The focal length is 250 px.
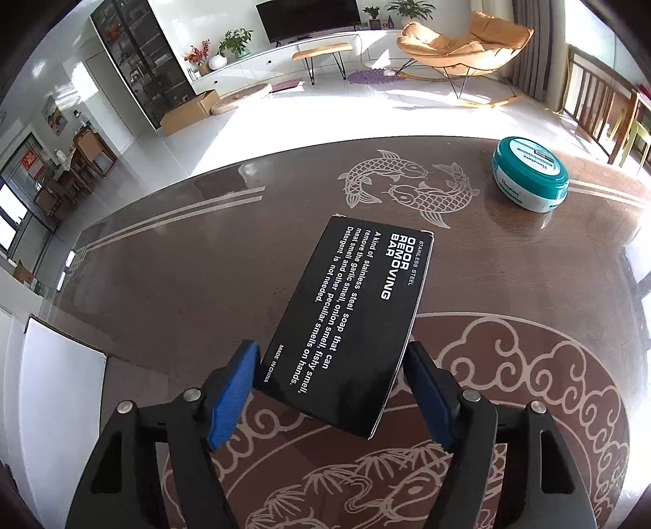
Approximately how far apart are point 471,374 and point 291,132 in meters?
1.388

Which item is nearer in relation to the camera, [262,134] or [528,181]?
[528,181]

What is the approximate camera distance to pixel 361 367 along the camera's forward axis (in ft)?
0.349

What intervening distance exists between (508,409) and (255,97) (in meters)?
2.386

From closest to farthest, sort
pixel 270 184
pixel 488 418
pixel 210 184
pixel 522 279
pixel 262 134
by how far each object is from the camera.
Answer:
pixel 488 418 < pixel 522 279 < pixel 270 184 < pixel 210 184 < pixel 262 134

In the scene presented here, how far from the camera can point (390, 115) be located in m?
1.107

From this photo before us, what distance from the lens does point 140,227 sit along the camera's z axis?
10.55 inches

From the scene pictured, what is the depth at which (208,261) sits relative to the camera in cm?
20.6

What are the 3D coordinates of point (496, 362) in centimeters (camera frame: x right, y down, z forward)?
(10.0, 5.5, 12.1)

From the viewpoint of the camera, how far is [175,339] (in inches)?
6.81

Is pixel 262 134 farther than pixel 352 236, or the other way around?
pixel 262 134

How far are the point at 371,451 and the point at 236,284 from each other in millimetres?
153

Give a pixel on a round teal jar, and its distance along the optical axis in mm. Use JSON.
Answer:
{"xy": [530, 179], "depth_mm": 139}

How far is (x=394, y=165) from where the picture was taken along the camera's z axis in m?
0.219

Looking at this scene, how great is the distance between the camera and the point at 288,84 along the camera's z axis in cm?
176.5

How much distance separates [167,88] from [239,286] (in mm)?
2885

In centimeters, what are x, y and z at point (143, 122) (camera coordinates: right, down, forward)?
(-218.7, -172.2, 185.6)

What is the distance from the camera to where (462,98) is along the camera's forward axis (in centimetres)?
114.6

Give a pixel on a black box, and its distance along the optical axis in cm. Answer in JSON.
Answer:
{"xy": [346, 326], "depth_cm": 11.6}
